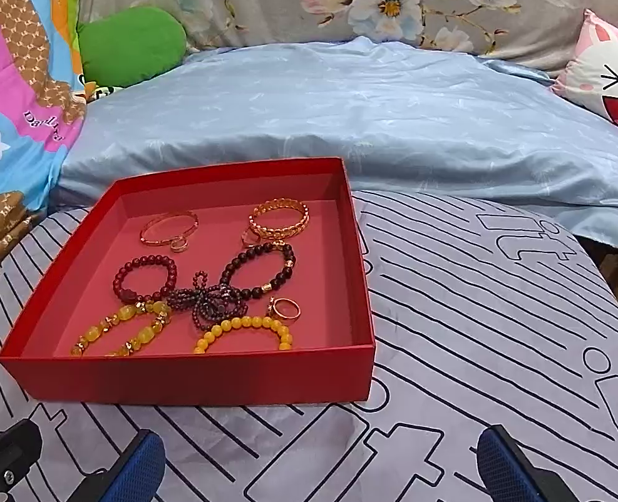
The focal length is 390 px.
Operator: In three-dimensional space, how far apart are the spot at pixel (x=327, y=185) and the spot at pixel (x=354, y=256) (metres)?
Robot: 0.144
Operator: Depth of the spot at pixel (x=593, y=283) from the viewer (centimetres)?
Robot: 29.2
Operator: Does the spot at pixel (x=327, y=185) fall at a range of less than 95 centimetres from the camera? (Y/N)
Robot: Y
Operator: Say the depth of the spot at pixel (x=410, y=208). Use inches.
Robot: 15.2
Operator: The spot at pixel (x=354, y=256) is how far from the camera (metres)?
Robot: 0.264
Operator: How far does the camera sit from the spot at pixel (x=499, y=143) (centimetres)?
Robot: 48.1
